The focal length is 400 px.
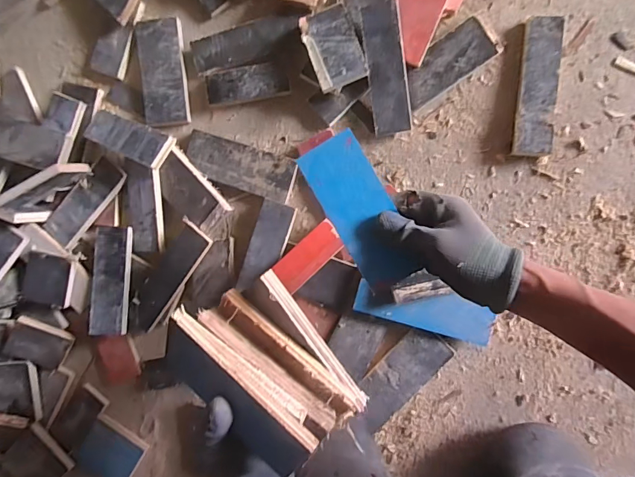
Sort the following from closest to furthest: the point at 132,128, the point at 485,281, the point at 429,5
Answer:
the point at 485,281 → the point at 429,5 → the point at 132,128

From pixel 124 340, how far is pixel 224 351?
34.3cm

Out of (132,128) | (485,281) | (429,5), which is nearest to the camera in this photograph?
(485,281)

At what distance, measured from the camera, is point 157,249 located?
590 millimetres

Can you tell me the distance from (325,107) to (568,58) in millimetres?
316

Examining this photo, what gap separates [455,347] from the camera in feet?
1.77

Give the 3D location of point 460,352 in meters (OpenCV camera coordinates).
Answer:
(0.195, 0.155, 0.540)

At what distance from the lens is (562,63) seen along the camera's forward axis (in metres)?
0.50

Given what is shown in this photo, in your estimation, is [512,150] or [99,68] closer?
[512,150]

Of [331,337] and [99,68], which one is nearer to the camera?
[331,337]

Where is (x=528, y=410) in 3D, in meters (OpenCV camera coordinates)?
(0.284, 0.231, 0.530)

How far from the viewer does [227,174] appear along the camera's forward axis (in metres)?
0.58

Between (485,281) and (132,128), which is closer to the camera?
(485,281)

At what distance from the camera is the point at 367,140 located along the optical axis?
0.55 meters

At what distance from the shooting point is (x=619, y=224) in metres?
0.50

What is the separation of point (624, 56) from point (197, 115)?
22.56 inches

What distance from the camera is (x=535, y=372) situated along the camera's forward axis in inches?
20.72

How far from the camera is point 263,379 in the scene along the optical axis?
0.34 m

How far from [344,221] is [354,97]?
9.19 inches

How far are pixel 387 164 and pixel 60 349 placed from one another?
56.0cm

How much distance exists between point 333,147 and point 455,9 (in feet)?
0.97

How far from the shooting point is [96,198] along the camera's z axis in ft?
1.97

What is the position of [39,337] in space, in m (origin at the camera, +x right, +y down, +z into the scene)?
(-0.411, 0.147, 0.600)
